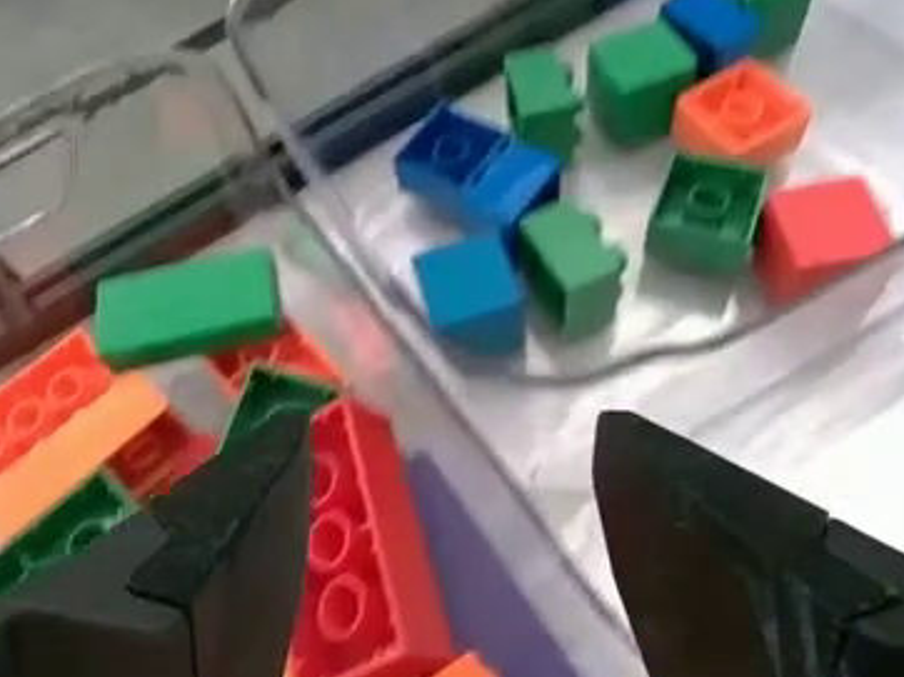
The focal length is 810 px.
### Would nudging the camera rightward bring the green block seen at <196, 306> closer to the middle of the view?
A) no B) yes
A)

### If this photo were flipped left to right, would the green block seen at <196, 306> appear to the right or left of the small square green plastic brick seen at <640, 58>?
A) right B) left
A)

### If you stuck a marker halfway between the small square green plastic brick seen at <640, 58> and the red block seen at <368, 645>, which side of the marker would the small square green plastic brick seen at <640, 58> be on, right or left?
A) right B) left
A)

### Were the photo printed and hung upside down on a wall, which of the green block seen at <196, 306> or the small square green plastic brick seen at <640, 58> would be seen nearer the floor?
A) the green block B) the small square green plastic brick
B)

